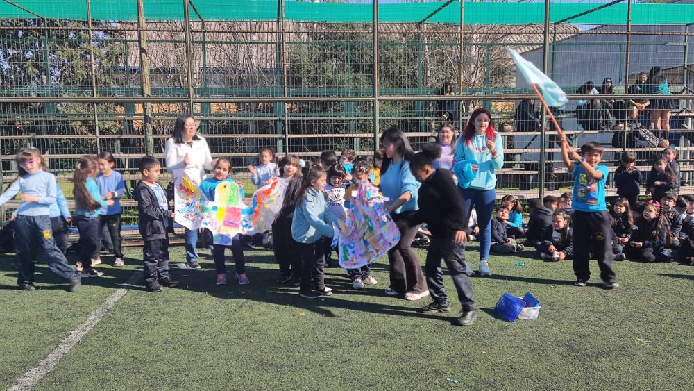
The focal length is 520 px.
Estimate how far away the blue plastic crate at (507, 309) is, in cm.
499.6
